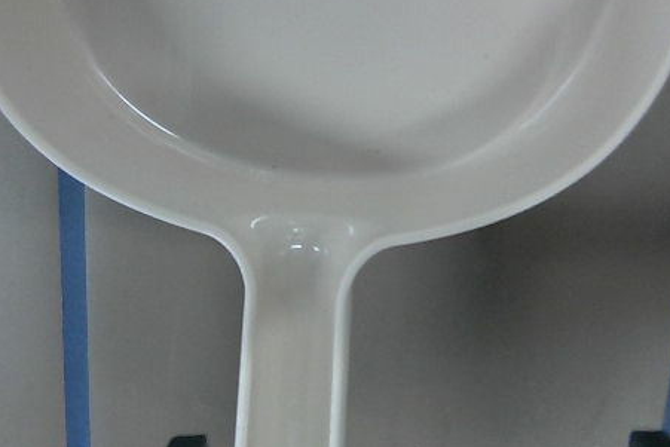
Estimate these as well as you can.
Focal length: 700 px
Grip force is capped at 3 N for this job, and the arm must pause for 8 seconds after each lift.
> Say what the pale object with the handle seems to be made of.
smooth, glossy plastic
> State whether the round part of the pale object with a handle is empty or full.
empty, as far as visible
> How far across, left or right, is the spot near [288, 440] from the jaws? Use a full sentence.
Relative to the jaws, the side-to-side position of the spot near [288, 440] is 35 mm left.
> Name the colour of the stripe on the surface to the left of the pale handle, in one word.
Blue
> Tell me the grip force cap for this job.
The grip force is capped at 3 N.
